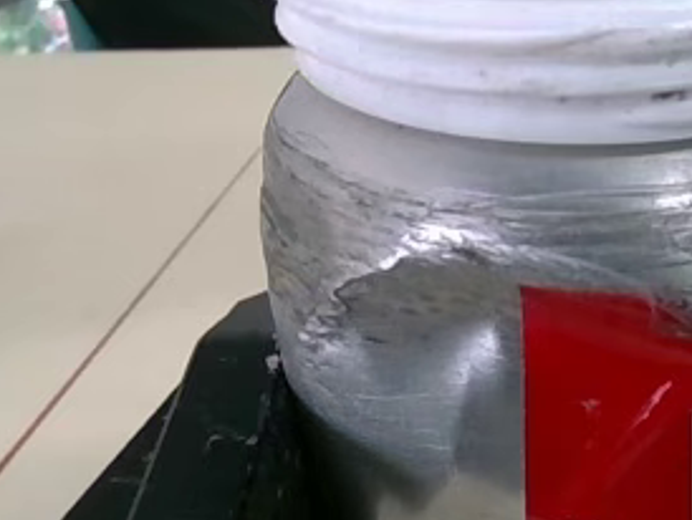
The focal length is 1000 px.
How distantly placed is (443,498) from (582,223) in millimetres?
22

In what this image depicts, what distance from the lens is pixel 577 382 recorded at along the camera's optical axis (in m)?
0.059

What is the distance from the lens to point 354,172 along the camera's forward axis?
63 millimetres

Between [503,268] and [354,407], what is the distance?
0.016 m

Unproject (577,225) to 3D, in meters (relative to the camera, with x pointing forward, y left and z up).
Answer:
(0.057, -0.013, 0.002)

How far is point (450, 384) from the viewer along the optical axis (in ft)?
0.206

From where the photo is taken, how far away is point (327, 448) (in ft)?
0.237

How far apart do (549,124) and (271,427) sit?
0.031 meters

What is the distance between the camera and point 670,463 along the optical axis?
6.0 cm

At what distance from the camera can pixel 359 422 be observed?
2.68 inches

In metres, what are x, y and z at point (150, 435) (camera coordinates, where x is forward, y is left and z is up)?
(0.073, 0.014, -0.012)

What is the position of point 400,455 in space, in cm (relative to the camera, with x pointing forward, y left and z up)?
(6.7, -0.4, -1.3)

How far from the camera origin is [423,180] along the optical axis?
60 mm

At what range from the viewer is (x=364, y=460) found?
0.069 meters

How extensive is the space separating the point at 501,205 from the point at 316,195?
0.53 inches

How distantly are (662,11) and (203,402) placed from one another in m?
0.042

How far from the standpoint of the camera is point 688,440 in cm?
5.9
